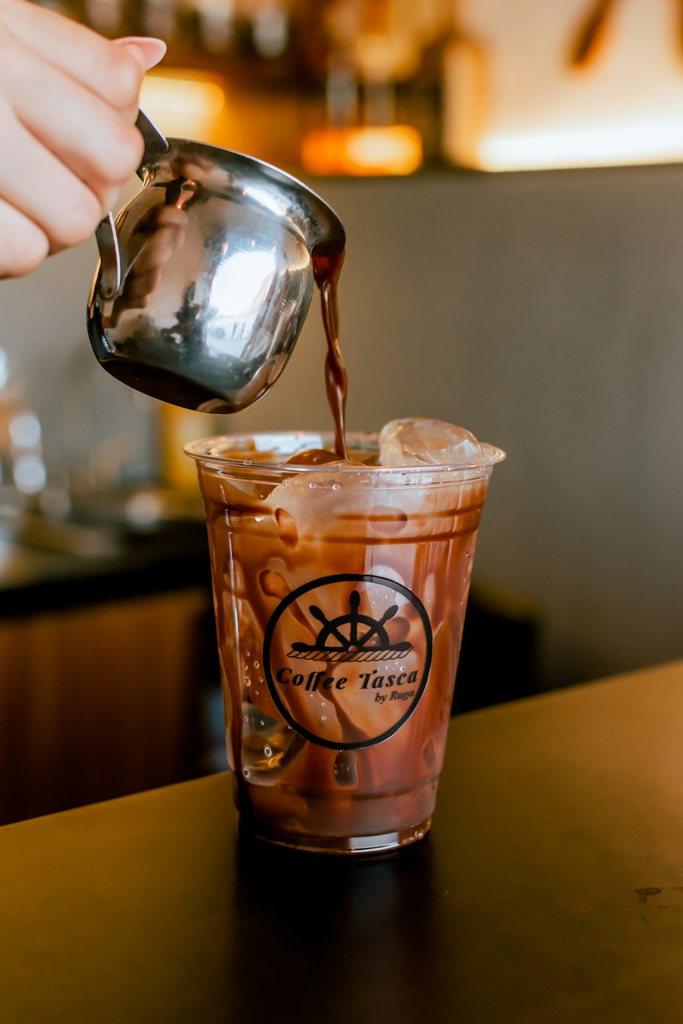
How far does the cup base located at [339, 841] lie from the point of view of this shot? Around 46.2 centimeters
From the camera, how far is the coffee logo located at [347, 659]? Around 44.9 centimeters
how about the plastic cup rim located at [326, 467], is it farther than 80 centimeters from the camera No
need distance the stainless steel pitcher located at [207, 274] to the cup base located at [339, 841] Around 17.3 centimeters
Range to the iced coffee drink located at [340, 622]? Around 44.9 centimeters
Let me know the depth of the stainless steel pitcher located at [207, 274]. Around 46.3 centimeters
